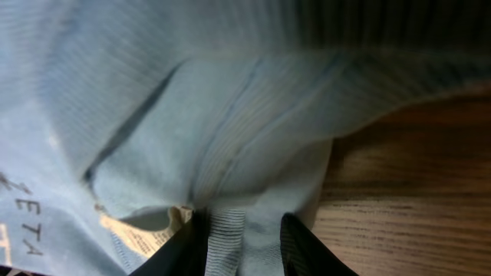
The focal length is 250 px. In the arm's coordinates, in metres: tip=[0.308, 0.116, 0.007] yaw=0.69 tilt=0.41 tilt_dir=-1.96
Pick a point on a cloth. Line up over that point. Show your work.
Cloth: at (179, 102)
Where the gripper would land: (249, 213)
Offset right in the picture: about -0.028 m
Offset up in the picture: about 0.043 m
Picture right, in the arm's axes = (cos(yaw), sin(yaw)) = (cos(0.69), sin(0.69)) = (0.771, 0.637)
Picture up, in the arm's axes = (-sin(yaw), cos(yaw)) = (-0.637, 0.771)
Move = offset right * picture right + offset up * picture up = -0.028 * (0.771, 0.637) + 0.043 * (-0.637, 0.771) = (-0.049, 0.015) m
New position = tip + move = (0.308, 0.116) + (-0.049, 0.015) = (0.259, 0.131) m
Length of the move = sqrt((-0.049)^2 + 0.015^2) = 0.051 m
Lined up already (within 0.02 m)? 0.051 >= 0.02, so no
